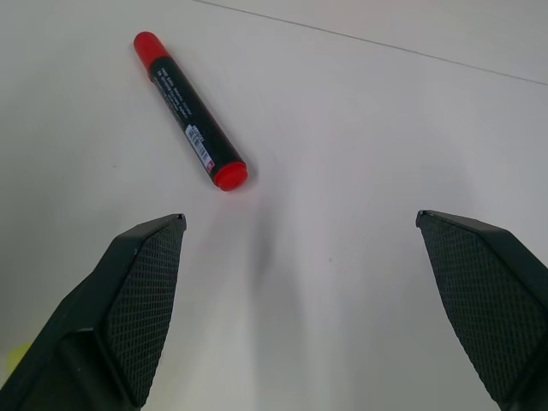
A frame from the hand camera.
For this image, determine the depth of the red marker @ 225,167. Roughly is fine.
Around 17 centimeters.

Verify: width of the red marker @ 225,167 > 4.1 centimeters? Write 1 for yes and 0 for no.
0

